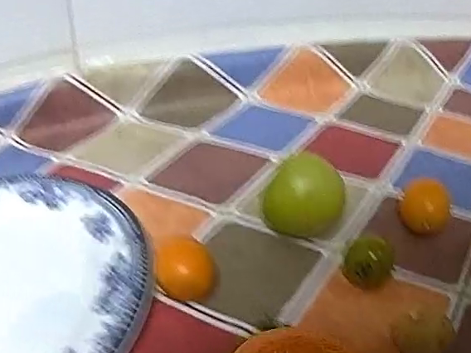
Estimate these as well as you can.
Prompt: If an object sitting exactly at the photo's centre swapped places with the small fruit at 367,260, which way would that object move, left or right?
(1) right (2) left
Response: 1

Prompt: Looking from the camera, should the label 'the orange at 423,208 is on the left of the green fruit at 303,200' be rejected?
(1) no (2) yes
Response: 2

Prompt: When swapping the orange at 423,208 and the green fruit at 303,200, which object travels toward the left of the frame: the orange at 423,208 or the green fruit at 303,200?
(1) the green fruit (2) the orange
Response: 2

